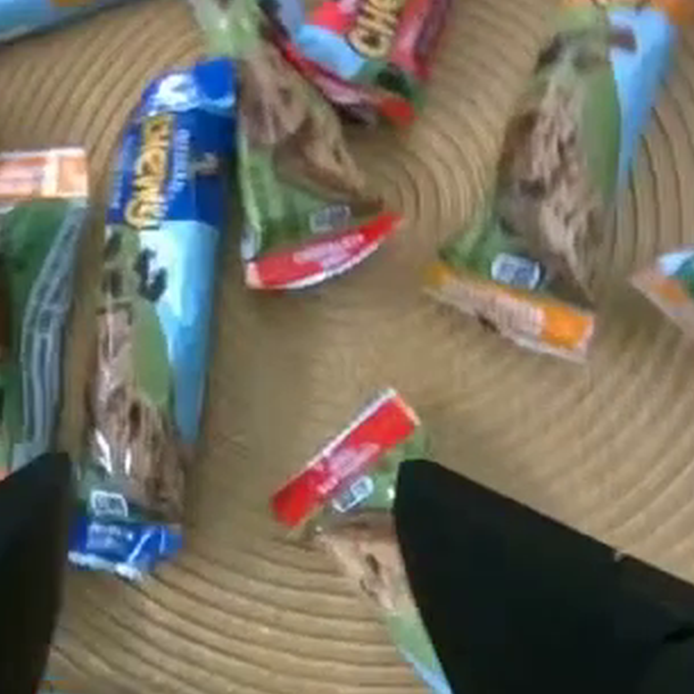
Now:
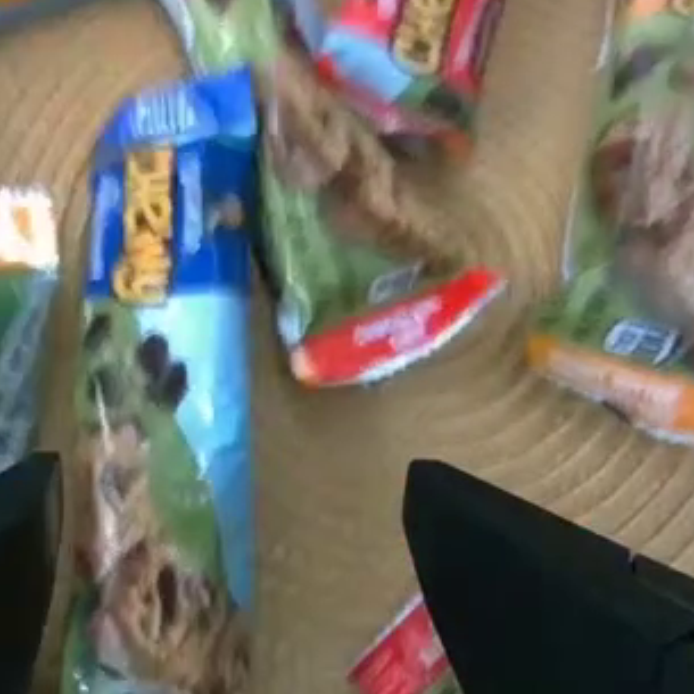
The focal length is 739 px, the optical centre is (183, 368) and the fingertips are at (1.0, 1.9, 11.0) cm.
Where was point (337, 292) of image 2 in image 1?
[282, 224]
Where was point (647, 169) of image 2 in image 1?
[541, 135]
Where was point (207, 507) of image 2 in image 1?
[167, 367]
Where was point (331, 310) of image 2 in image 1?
[276, 237]
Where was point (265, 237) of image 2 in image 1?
[237, 181]
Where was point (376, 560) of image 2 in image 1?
[300, 423]
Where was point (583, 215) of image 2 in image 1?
[490, 170]
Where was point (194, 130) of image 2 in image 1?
[189, 102]
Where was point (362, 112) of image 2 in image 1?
[325, 87]
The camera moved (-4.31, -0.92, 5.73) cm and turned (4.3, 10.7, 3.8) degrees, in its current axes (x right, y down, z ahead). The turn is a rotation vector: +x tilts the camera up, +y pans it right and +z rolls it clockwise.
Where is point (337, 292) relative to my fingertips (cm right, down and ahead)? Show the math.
Same point in image 1: (282, 224)
Lens distortion: small
Without the rotation = (282, 224) rotated by (-4.3, -10.7, -3.8) degrees = (135, 280)
Disparity in x = 135 - 337 = -202 px
Pixels from centre = 135 - 183 = -48 px
Depth = (focal length * move right - pixels from centre * move ahead) / disparity = (739 * (-4.31) - (-48) * 5.73) / (-202) = (-3185.09 - (-275.04)) / (-202) = -2910.05 / (-202) = 14.4 cm
Right of the camera = (x - centre x) * depth / focal length = (337 - 183) * 14.4 / 739 = 3.0 cm
Down from the camera = (y - centre y) * depth / focal length = (292 - 368) * 14.4 / 739 = -1.5 cm
Offset = (right, down, depth) - fingertips = (3.0, -1.5, 14.4) - (1.0, 1.9, 11.0) = (2.0, -3.4, 3.4) cm
Is that point where the fingertips would close? no
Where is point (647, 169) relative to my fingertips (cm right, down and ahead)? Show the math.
Same point in image 1: (541, 135)
Lens distortion: small
Without the rotation = (541, 135) rotated by (-4.3, -10.7, -3.8) degrees = (365, 191)
Disparity in x = 365 - 647 = -282 px
Pixels from centre = 365 - 183 = 182 px
Depth = (focal length * move right - pixels from centre * move ahead) / disparity = (739 * (-4.31) - 182 * 5.73) / (-282) = (-3185.09 - 1042.86) / (-282) = -4227.95 / (-282) = 15.0 cm
Right of the camera = (x - centre x) * depth / focal length = (647 - 183) * 15.0 / 739 = 9.4 cm
Down from the camera = (y - centre y) * depth / focal length = (169 - 368) * 15.0 / 739 = -4.0 cm
Offset = (right, down, depth) - fingertips = (9.4, -4.0, 15.0) - (1.0, 1.9, 11.0) = (8.4, -5.9, 4.0) cm
Is that point where the fingertips would close? no
